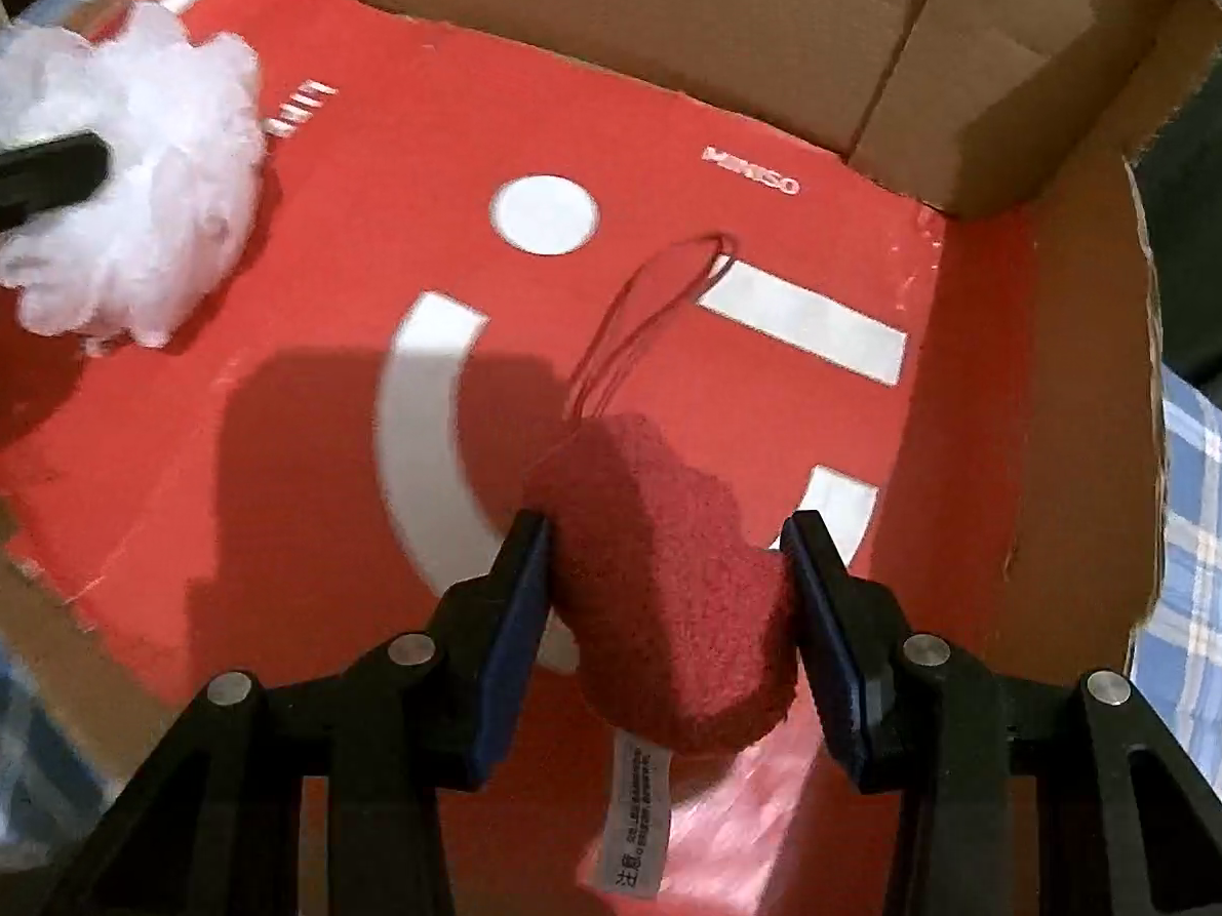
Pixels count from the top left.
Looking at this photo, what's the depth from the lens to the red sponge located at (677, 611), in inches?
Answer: 3.8 inches
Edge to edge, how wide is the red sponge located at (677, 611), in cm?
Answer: 3.7 centimeters
